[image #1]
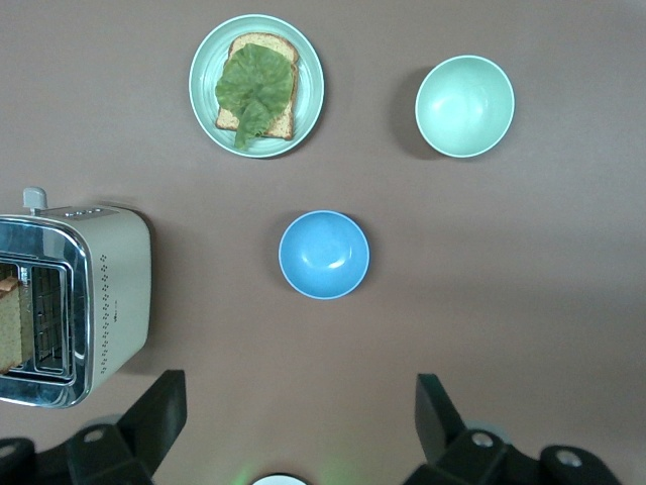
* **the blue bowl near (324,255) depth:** 62.9 centimetres
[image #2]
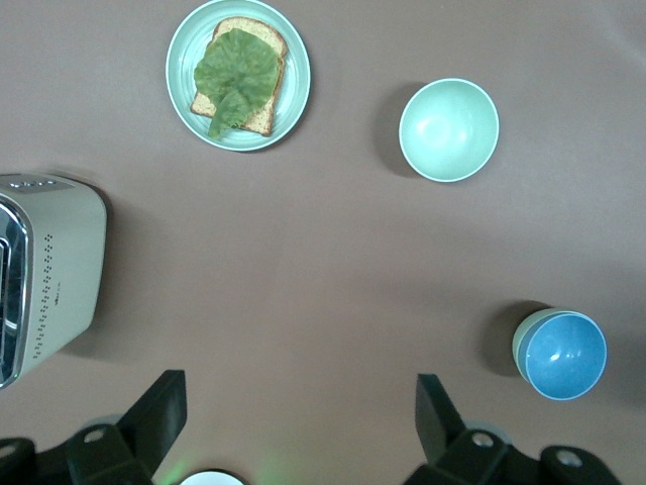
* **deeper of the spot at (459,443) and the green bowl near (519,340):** the green bowl near (519,340)
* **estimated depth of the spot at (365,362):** 65.7 centimetres
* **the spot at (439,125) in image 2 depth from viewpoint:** 56.6 centimetres
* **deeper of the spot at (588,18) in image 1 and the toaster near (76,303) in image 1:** the spot at (588,18) in image 1
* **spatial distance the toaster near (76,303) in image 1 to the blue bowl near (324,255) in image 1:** 34.6 centimetres
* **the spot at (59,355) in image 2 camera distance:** 65.5 centimetres
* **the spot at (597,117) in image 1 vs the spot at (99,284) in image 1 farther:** the spot at (597,117) in image 1
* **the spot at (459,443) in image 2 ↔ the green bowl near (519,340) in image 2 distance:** 57.3 centimetres
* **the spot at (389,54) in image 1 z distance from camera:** 57.6 centimetres
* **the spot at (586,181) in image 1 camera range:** 59.7 centimetres
